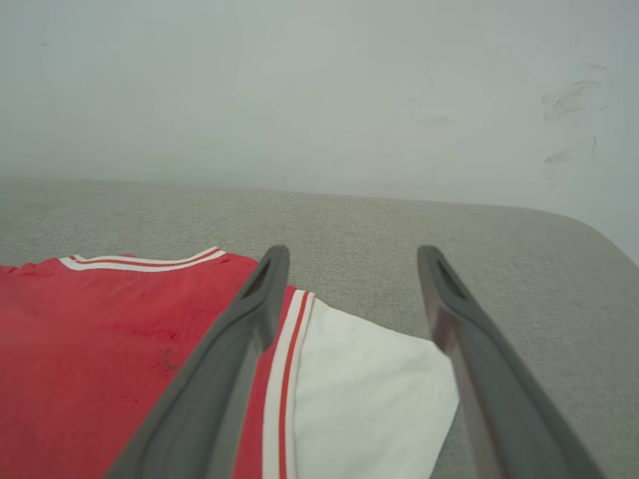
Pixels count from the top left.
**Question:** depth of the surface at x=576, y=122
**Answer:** 47.2 cm.

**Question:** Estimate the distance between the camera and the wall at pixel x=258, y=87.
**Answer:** 52.1 cm.

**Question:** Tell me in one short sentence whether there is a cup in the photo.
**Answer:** No, there is no cup in the photo.

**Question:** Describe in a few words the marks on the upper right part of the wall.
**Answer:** Faint greyish smudges and scuffs

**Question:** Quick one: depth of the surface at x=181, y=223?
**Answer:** 36.5 cm.

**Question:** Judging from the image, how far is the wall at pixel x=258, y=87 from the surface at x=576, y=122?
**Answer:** 51.1 cm.

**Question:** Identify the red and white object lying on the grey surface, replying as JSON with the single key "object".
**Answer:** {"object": "garment"}

